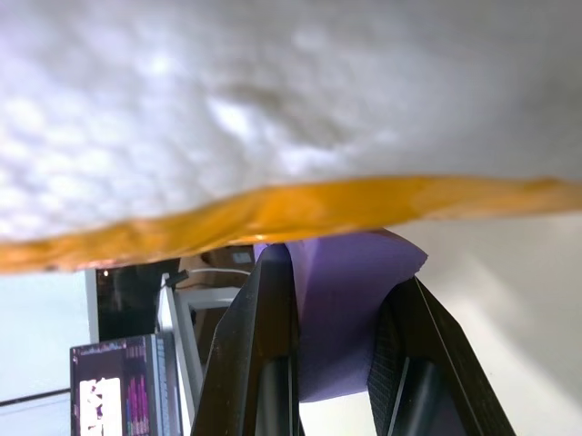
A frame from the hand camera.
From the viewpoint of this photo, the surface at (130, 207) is 0.07 meters away.
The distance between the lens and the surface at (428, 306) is 0.07 meters.
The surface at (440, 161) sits 0.06 meters from the camera.
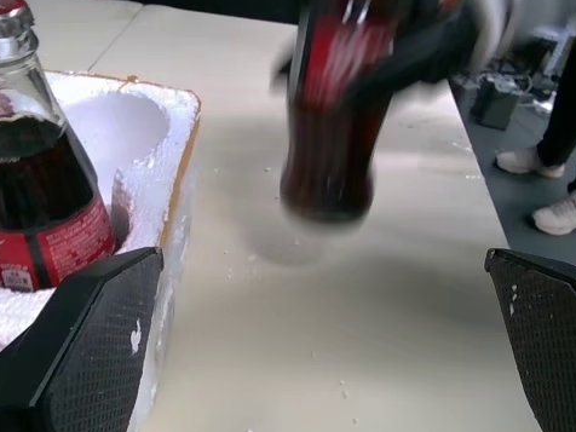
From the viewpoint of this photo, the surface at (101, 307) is 0.07 meters away.
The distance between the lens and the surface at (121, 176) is 0.22 meters.
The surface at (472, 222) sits 0.38 meters from the camera.
